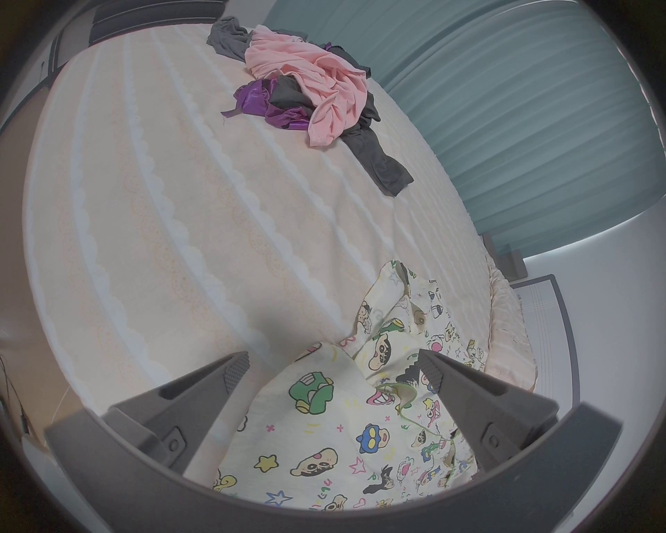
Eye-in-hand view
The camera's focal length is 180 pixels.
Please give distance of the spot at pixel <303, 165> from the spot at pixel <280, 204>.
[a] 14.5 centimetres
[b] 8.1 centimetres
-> b
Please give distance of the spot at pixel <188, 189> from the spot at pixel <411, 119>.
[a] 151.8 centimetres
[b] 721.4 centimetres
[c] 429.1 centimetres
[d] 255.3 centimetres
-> a
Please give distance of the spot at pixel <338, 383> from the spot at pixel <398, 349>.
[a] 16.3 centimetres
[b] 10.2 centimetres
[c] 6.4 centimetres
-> b
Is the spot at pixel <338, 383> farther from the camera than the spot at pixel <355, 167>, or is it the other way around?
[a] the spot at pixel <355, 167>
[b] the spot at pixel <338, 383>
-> a
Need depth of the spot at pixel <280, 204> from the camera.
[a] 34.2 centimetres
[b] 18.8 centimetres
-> b
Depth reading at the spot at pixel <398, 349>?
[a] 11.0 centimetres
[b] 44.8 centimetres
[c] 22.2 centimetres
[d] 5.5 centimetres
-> c
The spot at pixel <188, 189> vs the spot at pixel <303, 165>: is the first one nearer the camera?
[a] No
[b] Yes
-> b
